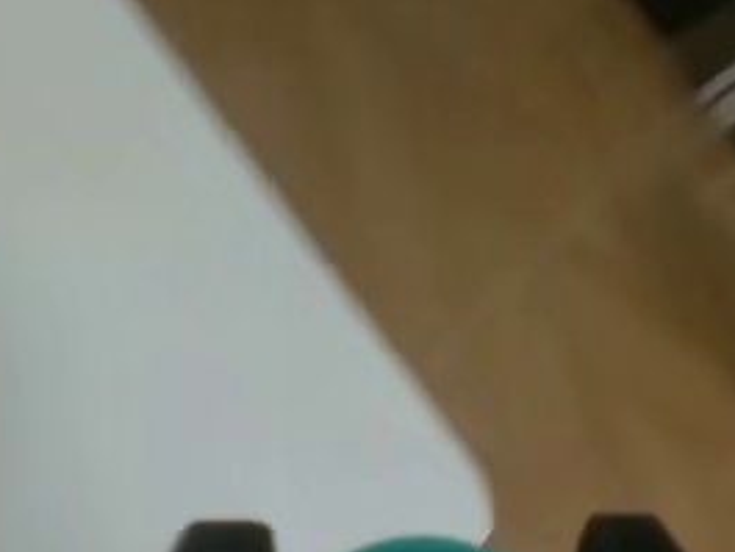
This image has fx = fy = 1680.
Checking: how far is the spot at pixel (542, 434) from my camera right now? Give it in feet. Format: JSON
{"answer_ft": 7.8}
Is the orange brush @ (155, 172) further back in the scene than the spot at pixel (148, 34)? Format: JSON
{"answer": null}
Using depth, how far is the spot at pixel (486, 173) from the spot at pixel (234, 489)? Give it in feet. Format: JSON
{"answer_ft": 7.1}
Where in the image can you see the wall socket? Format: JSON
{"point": null}
